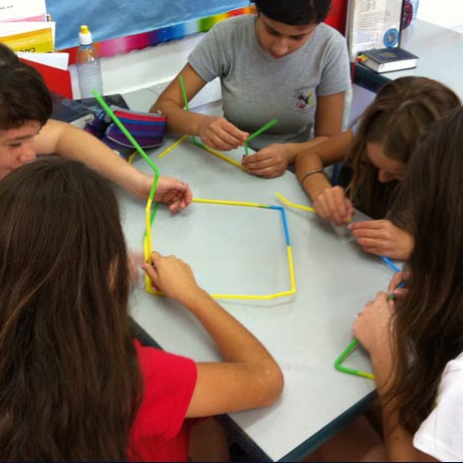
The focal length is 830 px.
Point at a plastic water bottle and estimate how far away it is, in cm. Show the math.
Pixel: (87, 65)
Edge pixels: (83, 24), (91, 97)
Size in pixels = √((91 - 83)² + (97 - 24)²) = 73 px
Actual size ≈ 21.9 cm
Depth = focal length · actual size / size in pixels = 830 · 21.9 / 73 = 249.0 cm
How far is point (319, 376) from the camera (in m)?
1.559
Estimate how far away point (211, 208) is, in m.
1.926
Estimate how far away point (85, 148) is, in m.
2.013
